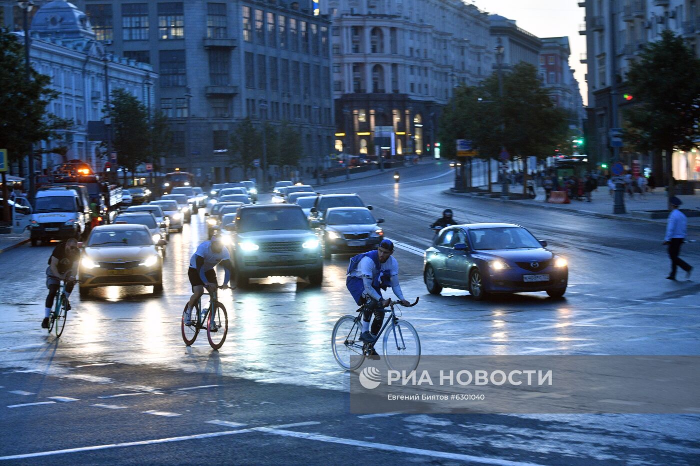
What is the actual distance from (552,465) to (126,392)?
16.7 feet

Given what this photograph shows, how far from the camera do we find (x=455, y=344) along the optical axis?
13.6 meters

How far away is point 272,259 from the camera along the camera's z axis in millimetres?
22516

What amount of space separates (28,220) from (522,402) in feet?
135

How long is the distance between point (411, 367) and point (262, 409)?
2.16 m

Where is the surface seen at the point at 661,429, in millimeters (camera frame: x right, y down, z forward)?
(2534, 1604, 8398)

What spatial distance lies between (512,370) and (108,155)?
6700 cm

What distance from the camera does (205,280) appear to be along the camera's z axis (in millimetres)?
14227

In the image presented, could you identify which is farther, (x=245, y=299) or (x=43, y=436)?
(x=245, y=299)

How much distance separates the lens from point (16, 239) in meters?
42.7

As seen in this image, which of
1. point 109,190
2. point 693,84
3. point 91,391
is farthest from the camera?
point 109,190

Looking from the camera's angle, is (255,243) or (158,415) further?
(255,243)

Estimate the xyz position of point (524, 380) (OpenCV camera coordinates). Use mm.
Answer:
(1840, 1557, 10891)

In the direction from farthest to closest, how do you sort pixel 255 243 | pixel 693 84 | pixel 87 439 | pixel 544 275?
pixel 693 84
pixel 255 243
pixel 544 275
pixel 87 439

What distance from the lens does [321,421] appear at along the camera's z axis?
9023mm

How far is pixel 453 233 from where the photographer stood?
21078 millimetres

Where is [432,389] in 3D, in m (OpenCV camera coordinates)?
(0.84, 1.59, 10.44)

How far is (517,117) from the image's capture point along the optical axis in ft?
226

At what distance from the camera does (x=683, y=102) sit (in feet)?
135

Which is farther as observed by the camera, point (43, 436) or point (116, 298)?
point (116, 298)

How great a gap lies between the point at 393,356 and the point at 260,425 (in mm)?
2664

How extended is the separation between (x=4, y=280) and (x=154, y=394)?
55.5ft

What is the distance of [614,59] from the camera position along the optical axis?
49.2 metres
